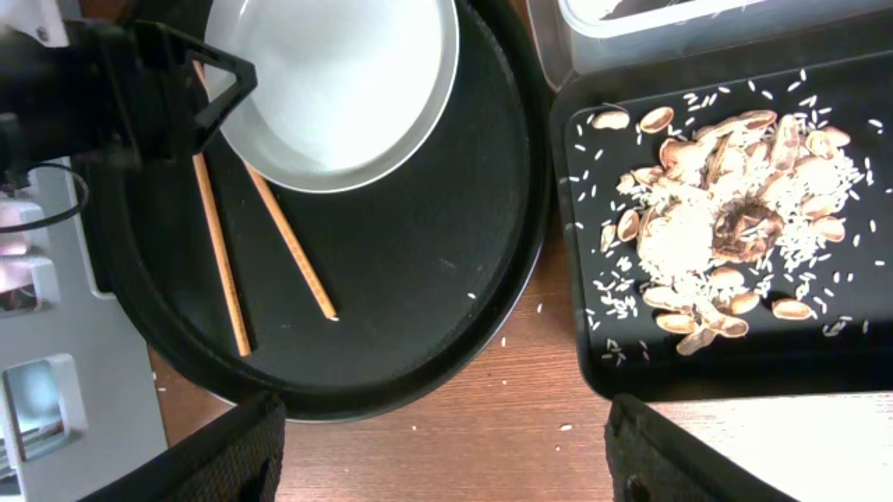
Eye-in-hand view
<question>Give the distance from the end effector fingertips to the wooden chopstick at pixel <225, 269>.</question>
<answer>31 centimetres</answer>
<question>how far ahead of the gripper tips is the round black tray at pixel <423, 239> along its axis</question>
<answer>22 centimetres</answer>
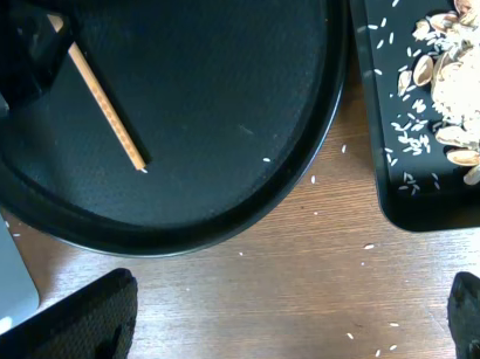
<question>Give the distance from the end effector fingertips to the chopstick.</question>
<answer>25 centimetres</answer>
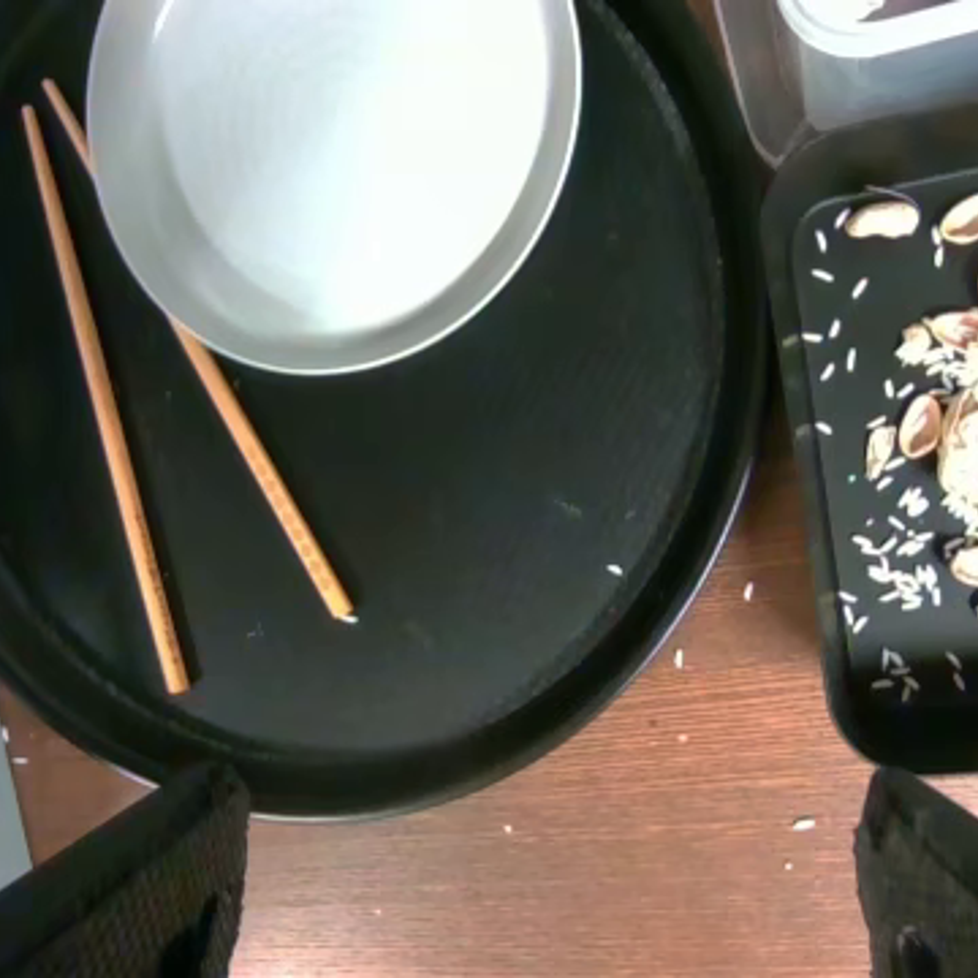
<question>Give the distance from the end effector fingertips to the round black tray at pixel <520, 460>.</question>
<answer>23 centimetres</answer>
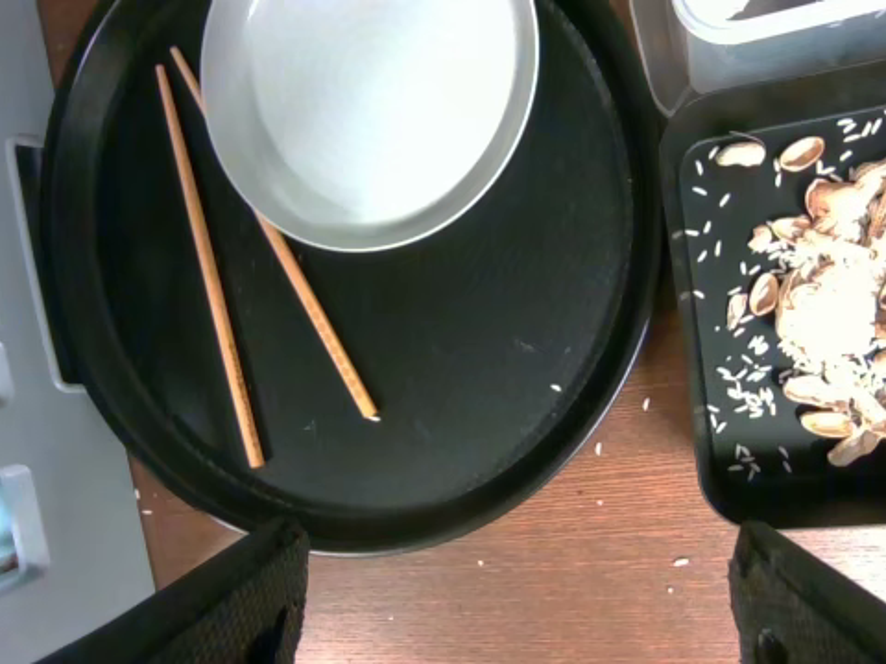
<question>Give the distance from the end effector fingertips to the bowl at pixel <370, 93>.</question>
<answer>29 centimetres</answer>
